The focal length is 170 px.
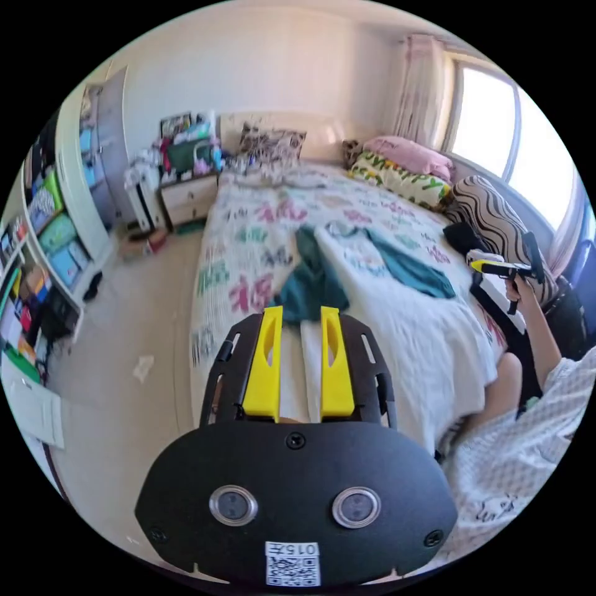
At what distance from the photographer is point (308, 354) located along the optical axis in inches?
12.07

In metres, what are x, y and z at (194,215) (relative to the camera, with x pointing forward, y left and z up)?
(1.390, 1.054, 0.863)

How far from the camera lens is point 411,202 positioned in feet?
3.672

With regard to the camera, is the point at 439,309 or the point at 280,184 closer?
the point at 439,309

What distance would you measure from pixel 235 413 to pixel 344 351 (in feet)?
0.191

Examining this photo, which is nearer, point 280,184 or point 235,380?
point 235,380

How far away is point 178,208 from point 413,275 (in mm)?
1892

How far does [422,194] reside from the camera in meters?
1.046

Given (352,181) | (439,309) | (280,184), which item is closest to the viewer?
(439,309)

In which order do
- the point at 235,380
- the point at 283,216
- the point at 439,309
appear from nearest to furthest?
the point at 235,380, the point at 439,309, the point at 283,216

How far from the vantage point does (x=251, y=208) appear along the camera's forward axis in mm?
716

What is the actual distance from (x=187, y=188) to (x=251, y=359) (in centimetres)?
180.8

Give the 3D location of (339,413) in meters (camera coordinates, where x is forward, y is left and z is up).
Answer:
(0.059, -0.015, -0.043)

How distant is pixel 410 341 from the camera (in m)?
0.341

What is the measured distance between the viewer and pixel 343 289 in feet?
1.207

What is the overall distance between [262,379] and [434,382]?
1.270 feet

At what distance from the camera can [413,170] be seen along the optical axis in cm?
108.1

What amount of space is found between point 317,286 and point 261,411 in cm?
34.8

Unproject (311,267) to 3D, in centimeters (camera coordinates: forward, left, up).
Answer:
(43.2, -2.7, 9.0)

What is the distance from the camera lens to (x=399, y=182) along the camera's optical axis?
3.768 feet

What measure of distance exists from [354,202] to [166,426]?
1.497 meters

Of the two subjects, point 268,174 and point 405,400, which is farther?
point 268,174

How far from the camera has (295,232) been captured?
0.565 metres
